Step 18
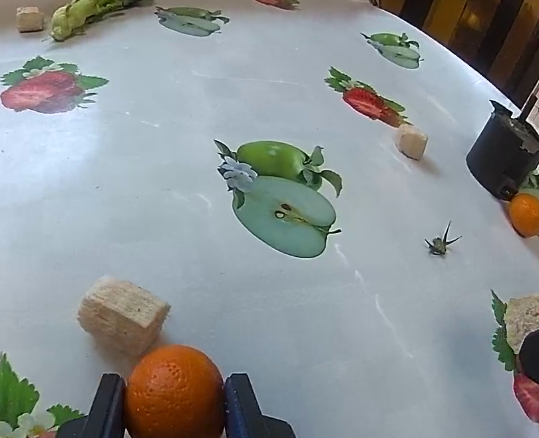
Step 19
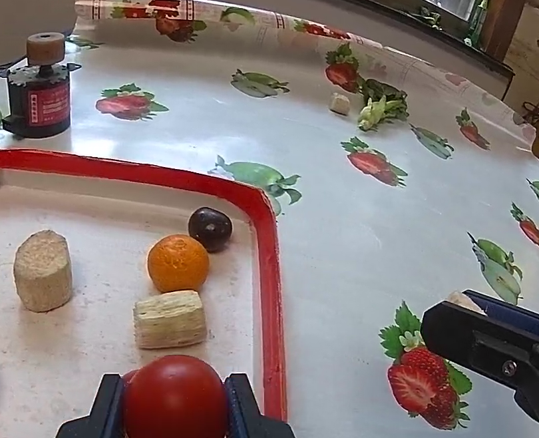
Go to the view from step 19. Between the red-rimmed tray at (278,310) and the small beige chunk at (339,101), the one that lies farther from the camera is the small beige chunk.
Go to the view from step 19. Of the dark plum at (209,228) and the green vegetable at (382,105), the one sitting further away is the green vegetable.
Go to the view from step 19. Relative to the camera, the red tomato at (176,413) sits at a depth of 94mm.
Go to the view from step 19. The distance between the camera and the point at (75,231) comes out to 243mm.
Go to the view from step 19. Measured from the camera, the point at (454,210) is 431mm away.
